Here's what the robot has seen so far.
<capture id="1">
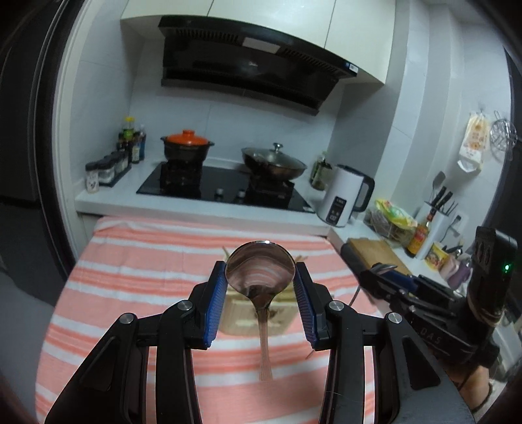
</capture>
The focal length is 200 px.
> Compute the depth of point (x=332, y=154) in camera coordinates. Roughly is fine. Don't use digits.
one hundred eighteen centimetres
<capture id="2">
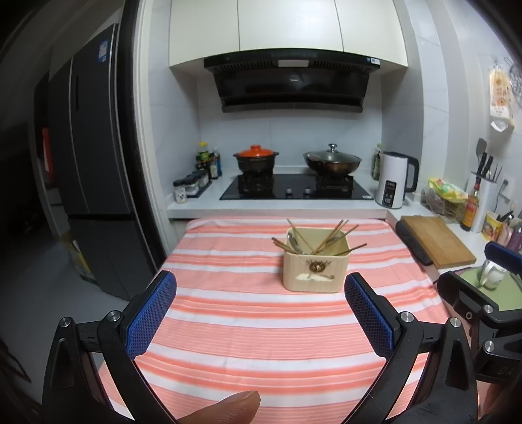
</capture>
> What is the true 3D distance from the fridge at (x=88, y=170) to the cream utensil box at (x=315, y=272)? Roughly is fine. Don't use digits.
one hundred twenty centimetres
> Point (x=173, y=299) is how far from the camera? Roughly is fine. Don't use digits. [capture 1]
forty centimetres
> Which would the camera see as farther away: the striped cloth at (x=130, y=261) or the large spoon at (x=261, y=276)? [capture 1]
the striped cloth
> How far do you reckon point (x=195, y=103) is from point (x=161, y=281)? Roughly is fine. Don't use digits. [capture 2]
one hundred thirty-seven centimetres
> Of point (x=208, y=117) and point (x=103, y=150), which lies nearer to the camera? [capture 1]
point (x=103, y=150)
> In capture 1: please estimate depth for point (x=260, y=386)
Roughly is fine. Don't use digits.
twenty-seven centimetres
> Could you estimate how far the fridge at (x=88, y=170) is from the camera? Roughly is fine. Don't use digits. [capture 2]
eighty centimetres
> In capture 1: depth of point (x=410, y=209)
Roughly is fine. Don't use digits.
eighty centimetres
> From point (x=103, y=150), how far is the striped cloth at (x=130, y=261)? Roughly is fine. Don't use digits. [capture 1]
fifty-nine centimetres
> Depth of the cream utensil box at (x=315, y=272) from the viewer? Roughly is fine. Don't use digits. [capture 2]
forty-six centimetres
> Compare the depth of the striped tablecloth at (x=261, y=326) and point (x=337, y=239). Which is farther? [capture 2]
point (x=337, y=239)
